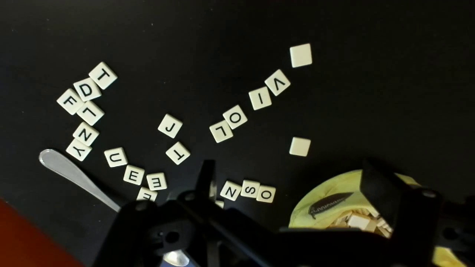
[request] Measure the width of the blank-faced block at (x=300, y=146) from the image. (Unit: cm) Answer in JSON.
[reply] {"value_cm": 2.0}
[request] What distance is the blank-faced block at (x=300, y=146) from the camera at in cm? Answer in JSON.
[reply] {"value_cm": 28.9}
